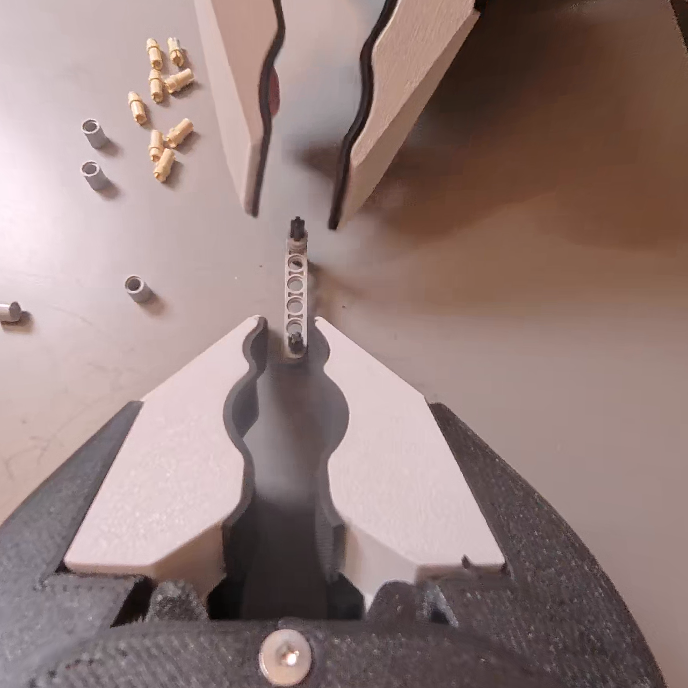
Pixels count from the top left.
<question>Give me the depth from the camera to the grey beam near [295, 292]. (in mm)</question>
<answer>150</answer>
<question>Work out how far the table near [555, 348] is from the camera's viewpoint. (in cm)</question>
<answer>16.7</answer>
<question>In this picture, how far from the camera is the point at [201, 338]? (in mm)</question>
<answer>150</answer>
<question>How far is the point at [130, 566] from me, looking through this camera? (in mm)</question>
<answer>58</answer>
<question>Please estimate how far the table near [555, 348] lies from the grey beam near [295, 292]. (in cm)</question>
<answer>9.6</answer>
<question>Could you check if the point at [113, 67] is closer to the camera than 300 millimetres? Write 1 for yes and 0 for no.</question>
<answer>1</answer>
